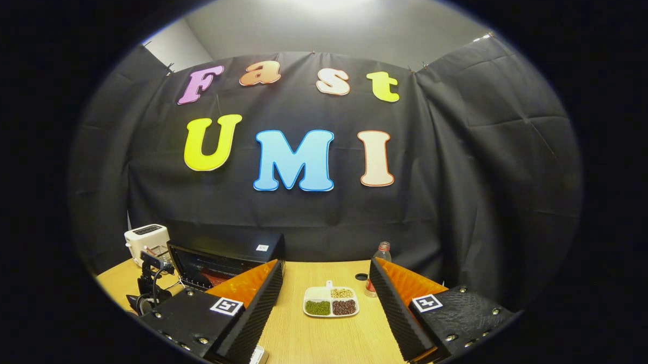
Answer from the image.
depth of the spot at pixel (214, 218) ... 64.7 centimeters.
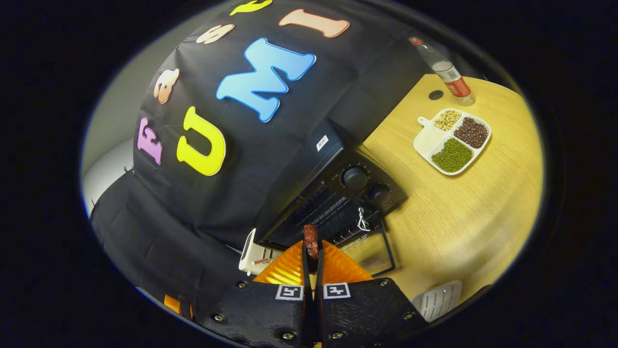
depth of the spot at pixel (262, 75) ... 41.9 centimeters.
